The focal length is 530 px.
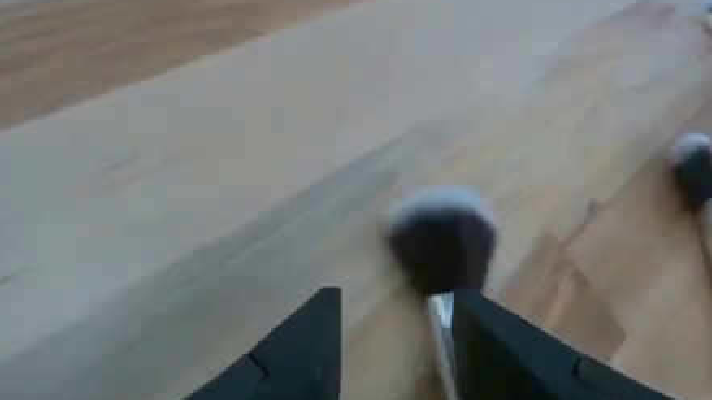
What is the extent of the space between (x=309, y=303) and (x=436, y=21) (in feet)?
0.394

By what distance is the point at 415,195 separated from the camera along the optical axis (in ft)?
0.481

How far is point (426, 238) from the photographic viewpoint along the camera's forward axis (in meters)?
0.141

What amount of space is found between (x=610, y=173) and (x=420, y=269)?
0.292ft

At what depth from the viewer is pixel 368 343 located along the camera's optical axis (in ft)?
0.406

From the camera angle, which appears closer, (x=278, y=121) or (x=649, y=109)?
(x=278, y=121)

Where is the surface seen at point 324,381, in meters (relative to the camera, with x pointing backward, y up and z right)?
(-0.077, -0.027, -0.005)

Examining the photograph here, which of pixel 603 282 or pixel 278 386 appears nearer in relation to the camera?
pixel 278 386

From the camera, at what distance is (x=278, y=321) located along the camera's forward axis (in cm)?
11.8

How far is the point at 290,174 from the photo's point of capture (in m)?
0.134

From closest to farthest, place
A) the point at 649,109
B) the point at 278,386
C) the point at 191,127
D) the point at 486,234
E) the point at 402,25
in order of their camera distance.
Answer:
the point at 278,386, the point at 191,127, the point at 486,234, the point at 402,25, the point at 649,109

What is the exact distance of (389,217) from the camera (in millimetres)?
141

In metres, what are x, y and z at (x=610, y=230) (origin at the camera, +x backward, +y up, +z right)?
(-0.172, -0.010, 0.083)

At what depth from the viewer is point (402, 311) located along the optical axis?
5.14 inches

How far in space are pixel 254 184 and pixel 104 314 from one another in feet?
0.146

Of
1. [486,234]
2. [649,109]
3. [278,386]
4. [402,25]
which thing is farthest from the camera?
[649,109]

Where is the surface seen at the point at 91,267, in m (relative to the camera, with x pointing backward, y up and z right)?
(-0.107, -0.014, -0.055)

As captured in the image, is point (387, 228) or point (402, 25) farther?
point (402, 25)

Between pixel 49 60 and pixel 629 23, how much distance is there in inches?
8.66

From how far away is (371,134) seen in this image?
0.149m

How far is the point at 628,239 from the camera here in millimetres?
173
